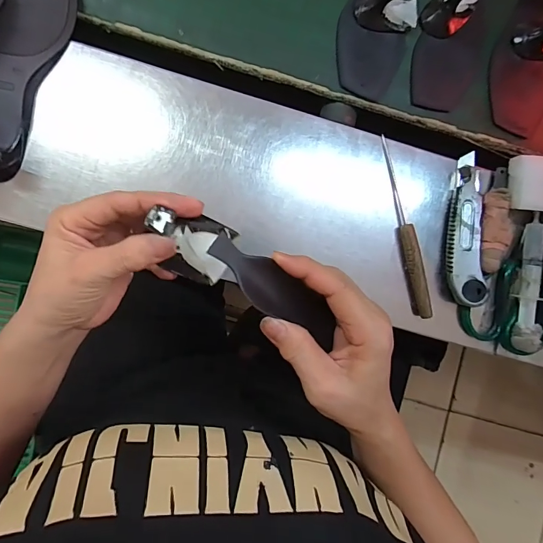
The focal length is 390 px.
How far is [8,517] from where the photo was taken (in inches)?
8.29

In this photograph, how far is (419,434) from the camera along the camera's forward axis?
1366mm

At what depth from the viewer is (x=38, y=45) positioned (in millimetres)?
373

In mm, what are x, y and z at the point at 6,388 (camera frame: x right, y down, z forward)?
(-186, 81, 280)

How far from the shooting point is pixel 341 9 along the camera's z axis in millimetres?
424

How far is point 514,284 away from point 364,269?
0.164m

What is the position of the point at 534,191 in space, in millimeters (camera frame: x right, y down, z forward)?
(277, -86, 404)

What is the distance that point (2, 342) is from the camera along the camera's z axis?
0.268 m

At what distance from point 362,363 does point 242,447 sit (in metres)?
0.096

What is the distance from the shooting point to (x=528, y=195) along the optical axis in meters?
0.407

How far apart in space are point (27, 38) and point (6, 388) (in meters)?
0.330

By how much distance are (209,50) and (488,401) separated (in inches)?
54.22

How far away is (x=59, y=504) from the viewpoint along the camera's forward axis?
0.707ft

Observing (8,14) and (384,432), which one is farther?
(8,14)

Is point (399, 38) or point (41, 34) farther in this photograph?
point (399, 38)

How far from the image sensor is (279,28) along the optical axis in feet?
1.391

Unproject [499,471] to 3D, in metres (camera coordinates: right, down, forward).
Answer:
(0.786, 0.683, 1.399)

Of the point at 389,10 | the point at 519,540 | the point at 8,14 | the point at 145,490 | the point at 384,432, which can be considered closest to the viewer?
the point at 145,490

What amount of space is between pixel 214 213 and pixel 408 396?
1190 millimetres

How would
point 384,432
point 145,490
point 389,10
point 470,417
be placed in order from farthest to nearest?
point 470,417 > point 389,10 > point 384,432 > point 145,490

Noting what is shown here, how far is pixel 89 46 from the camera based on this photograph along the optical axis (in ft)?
1.281

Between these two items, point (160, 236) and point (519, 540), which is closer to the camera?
point (160, 236)

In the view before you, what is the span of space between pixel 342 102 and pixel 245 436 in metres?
0.359
